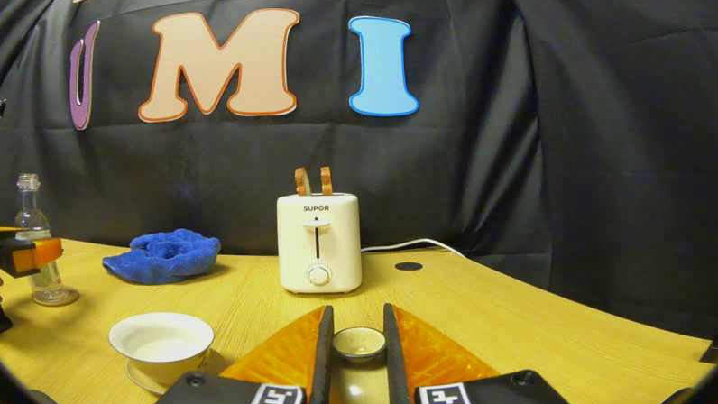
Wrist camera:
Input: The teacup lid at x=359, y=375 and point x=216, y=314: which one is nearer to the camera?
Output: the teacup lid at x=359, y=375
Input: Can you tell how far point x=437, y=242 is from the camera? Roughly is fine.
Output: about 70 cm
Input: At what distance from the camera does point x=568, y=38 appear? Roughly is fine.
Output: about 49 cm
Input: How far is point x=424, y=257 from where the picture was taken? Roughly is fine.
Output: about 66 cm
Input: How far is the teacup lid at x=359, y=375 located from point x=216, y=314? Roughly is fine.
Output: about 33 cm
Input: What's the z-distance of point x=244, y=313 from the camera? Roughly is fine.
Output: about 36 cm
